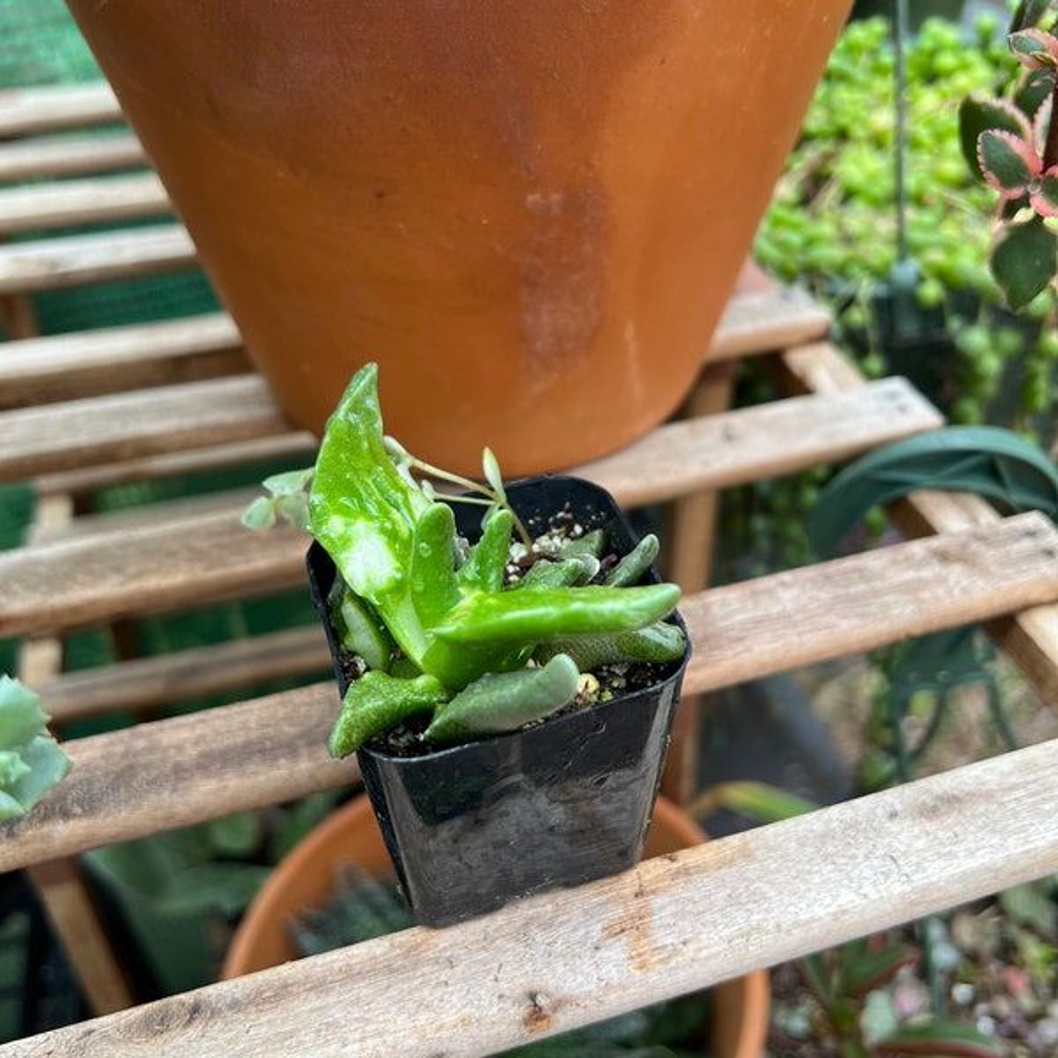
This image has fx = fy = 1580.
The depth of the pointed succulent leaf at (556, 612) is two hundred fifty-six millimetres.
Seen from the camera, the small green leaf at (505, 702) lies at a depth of two hundred sixty-three millimetres.
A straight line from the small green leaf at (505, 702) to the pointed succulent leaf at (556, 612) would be nineteen millimetres long.
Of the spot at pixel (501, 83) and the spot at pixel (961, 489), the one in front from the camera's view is the spot at pixel (501, 83).
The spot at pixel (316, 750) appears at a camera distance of three hundred forty-five millimetres.
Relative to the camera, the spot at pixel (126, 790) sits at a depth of three hundred thirty-six millimetres.
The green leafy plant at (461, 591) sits two hundred eighty millimetres from the camera.
